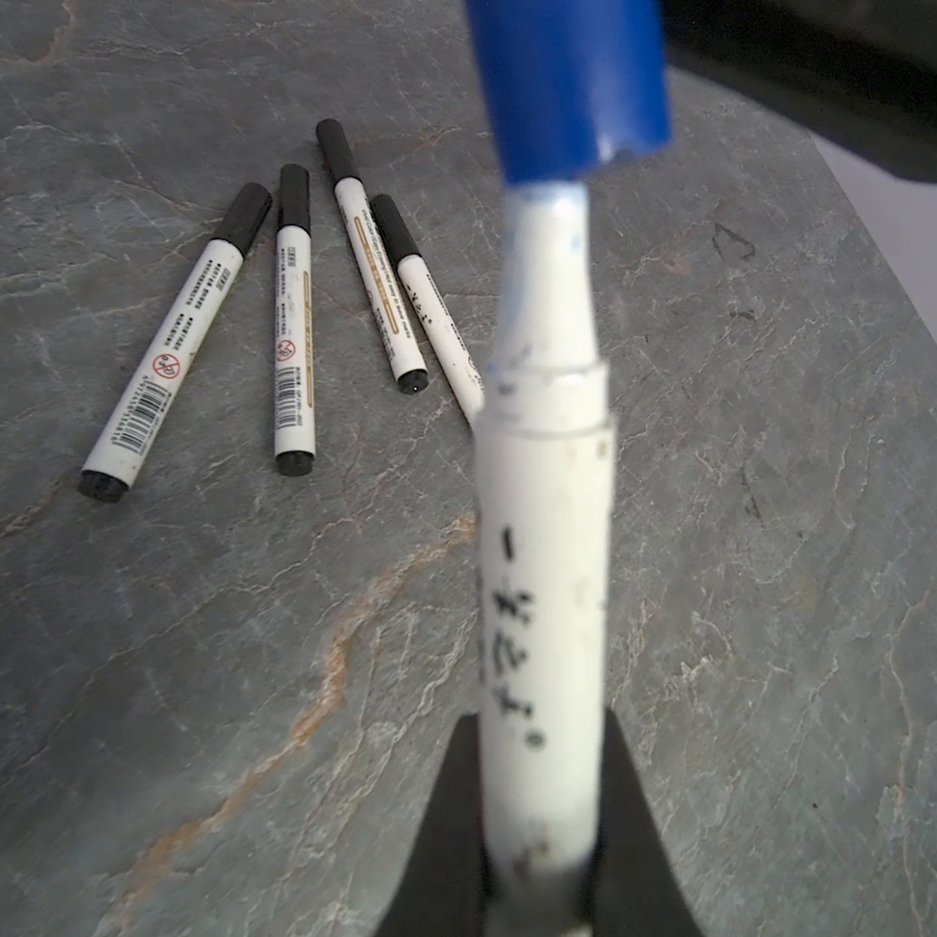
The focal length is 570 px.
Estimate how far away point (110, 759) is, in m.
0.165
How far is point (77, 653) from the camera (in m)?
0.171
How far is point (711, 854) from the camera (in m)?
0.240
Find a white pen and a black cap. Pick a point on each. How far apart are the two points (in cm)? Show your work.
White pen: at (117, 457), depth ≈ 18.3 cm
Black cap: at (330, 135), depth ≈ 27.8 cm
Gap in the image plane ≈ 14.7 cm
Depth gap = 27.8 - 18.3 = 9.5 cm
Distance = √(gap in the image plane² + depth gap²) = √(14.7² + 9.5²) = 17.5 cm
